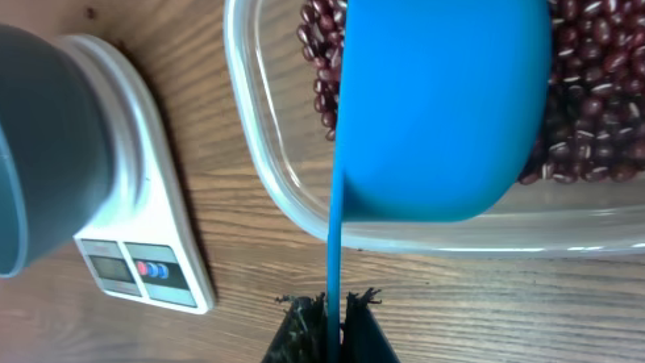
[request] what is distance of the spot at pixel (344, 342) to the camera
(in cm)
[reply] about 7.7cm
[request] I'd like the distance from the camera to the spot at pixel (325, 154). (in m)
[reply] about 0.239m
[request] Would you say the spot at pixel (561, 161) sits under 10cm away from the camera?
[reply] no
